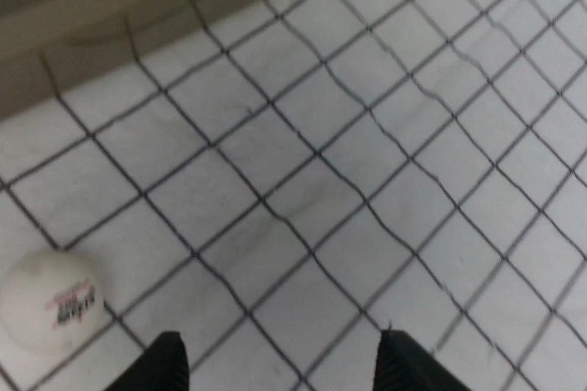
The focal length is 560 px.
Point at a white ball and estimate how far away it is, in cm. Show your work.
Location: (50, 296)
Edges: (50, 251), (50, 352)
Apparent size = 352 − 251 = 101 px
True size ≈ 4.0 cm
Distance = focal length × true size / apparent size = 560 × 4.0 / 101 = 22.2 cm
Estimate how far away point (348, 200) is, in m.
0.32
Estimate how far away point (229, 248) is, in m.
0.28
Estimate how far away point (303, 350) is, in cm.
27.5
